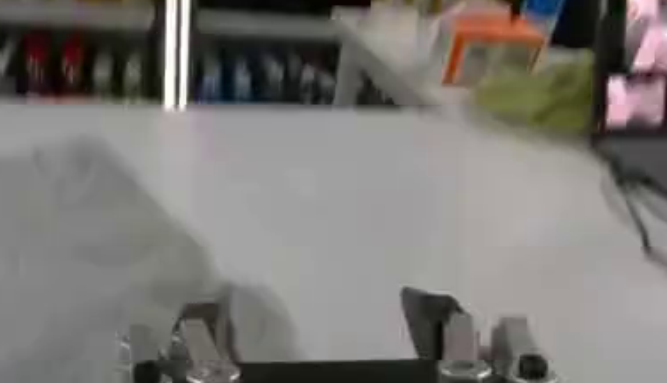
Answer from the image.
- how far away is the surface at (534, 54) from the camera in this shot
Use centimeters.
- ~90.7 centimeters.
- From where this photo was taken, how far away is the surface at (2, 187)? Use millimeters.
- ~457 millimeters.
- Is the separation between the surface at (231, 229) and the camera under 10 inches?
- No.
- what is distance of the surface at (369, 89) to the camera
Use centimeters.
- ~157.7 centimeters.
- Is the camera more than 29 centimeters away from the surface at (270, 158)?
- Yes.
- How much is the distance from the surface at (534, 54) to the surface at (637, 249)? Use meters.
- ~0.456 meters.
